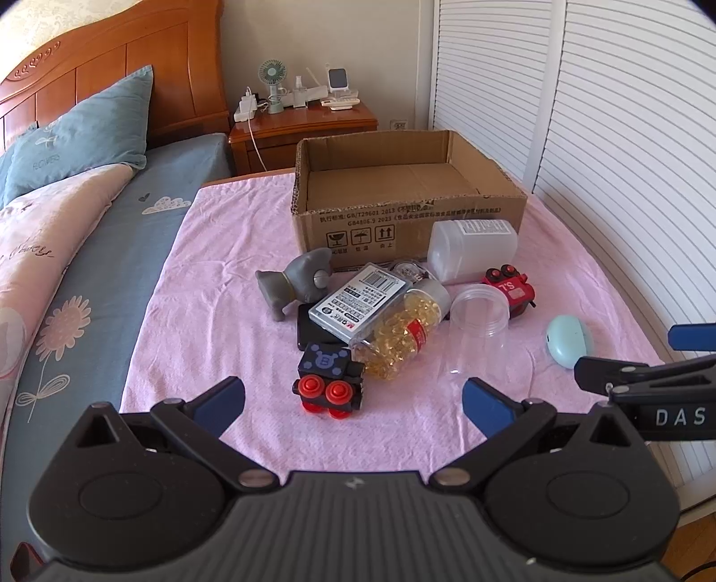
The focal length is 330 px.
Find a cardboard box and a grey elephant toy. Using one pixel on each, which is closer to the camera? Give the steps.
Cardboard box: at (371, 194), depth ~ 45.2 cm
Grey elephant toy: at (304, 280), depth ~ 30.0 cm
Comparison: 30.0 < 45.2
Closer to the camera: grey elephant toy
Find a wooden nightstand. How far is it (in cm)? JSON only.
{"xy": [277, 134], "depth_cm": 92.6}
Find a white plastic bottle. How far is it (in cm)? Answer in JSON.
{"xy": [463, 249], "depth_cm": 30.3}
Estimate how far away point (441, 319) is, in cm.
28.5
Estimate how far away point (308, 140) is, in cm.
47.6
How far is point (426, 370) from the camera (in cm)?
27.4
